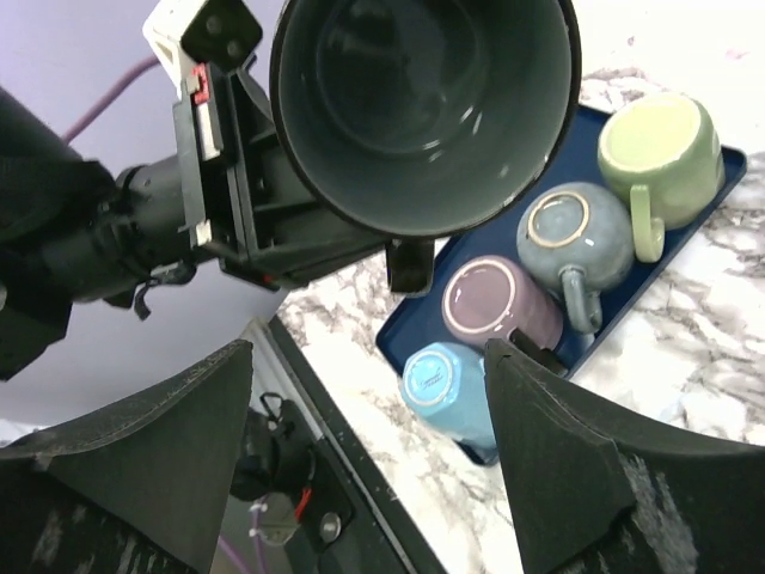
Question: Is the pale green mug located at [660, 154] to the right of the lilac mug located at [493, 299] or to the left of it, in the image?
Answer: right

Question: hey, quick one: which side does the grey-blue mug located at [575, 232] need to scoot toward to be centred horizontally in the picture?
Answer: left

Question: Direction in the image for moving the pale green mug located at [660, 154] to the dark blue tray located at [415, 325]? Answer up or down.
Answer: down

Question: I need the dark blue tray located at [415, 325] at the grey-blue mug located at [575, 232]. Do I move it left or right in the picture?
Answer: right

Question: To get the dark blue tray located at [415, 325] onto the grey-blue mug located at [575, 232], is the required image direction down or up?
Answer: up

